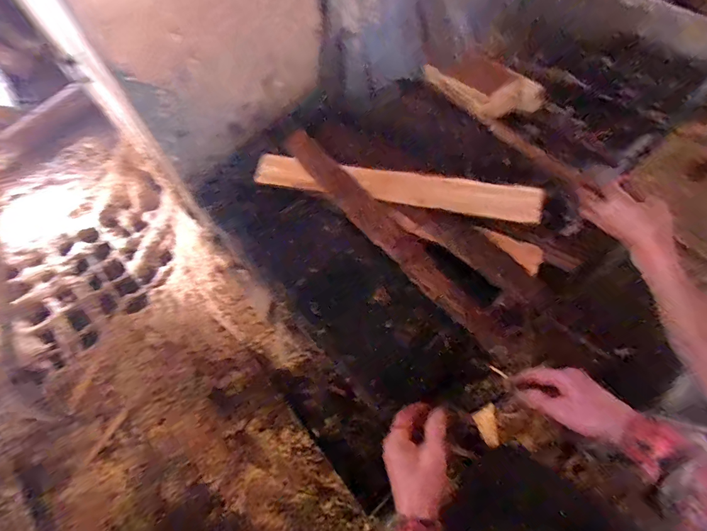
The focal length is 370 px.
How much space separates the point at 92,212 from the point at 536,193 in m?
1.983

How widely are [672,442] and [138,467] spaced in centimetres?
150.1

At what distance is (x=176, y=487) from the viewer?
1263 millimetres

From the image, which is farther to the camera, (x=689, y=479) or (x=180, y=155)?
(x=180, y=155)

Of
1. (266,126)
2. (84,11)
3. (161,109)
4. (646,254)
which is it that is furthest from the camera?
(266,126)

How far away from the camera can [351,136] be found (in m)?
0.818

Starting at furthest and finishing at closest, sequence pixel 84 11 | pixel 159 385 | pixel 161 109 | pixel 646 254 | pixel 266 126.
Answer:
pixel 159 385 > pixel 266 126 > pixel 161 109 > pixel 646 254 > pixel 84 11

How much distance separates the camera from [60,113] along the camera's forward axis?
2.122 metres

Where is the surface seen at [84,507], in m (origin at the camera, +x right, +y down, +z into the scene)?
(-0.898, 0.808, 1.241)

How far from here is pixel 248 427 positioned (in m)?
1.319

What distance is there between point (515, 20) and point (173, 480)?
6.034ft

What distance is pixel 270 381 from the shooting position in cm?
137.6

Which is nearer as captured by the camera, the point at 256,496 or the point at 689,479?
the point at 689,479

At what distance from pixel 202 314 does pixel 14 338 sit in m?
0.732

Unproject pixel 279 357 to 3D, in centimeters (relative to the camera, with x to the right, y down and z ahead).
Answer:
(-22.7, 28.1, 114.1)

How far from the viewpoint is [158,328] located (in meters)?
1.457

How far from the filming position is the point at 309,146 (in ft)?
2.243

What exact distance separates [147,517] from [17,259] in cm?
124.4

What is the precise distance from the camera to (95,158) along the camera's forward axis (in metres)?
2.091

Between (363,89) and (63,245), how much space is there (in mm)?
1665

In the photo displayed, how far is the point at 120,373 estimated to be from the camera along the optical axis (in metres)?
1.414

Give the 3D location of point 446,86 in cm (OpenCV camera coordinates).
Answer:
(18.2, -34.9, 72.4)

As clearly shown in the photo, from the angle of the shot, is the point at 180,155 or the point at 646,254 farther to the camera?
the point at 180,155
